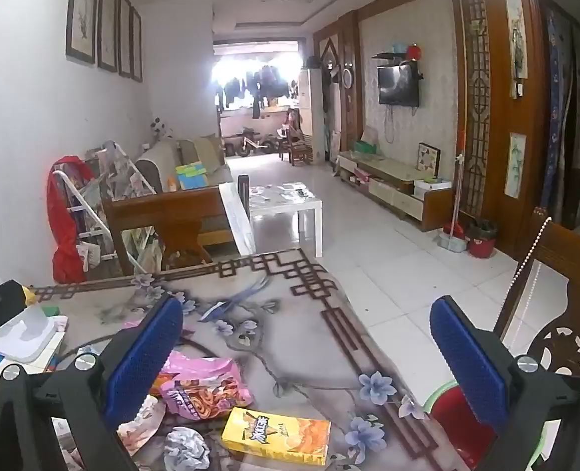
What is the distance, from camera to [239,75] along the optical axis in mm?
5108

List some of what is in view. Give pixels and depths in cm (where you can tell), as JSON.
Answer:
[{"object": "yellow snack box", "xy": [278, 434], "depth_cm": 32.4}, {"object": "red bin", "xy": [460, 426]}]

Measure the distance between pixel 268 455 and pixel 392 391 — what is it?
20.6cm

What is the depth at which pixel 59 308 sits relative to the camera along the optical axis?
602mm

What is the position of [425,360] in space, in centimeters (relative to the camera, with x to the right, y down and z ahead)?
(63.0, 60.6, 127.2)

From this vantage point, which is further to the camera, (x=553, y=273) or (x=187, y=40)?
(x=187, y=40)

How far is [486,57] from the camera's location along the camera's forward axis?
65.57 inches

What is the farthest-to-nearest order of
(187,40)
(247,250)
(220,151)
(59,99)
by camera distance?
(220,151) > (187,40) > (59,99) > (247,250)

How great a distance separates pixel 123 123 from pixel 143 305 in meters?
2.001

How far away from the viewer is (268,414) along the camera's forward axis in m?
0.352

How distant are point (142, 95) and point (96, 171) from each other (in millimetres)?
1975

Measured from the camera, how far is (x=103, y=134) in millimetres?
1596

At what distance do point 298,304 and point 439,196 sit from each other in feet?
7.298

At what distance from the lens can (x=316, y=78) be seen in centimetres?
464.8

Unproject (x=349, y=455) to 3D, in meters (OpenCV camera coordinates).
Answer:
(0.071, 0.284, 0.313)

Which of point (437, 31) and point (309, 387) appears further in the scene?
point (437, 31)

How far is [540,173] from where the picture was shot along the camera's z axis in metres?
1.644

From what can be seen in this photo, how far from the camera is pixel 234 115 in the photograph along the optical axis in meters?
5.399
